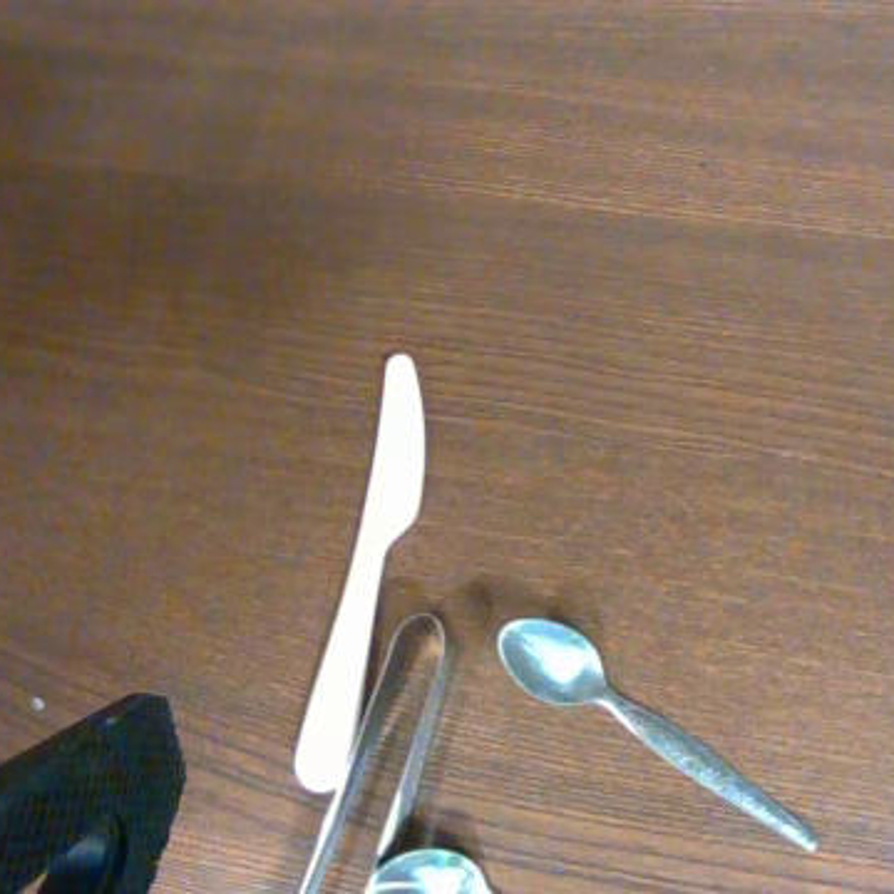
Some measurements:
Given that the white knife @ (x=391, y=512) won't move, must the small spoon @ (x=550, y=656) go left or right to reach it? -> left
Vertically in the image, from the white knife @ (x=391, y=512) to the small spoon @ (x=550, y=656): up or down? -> down
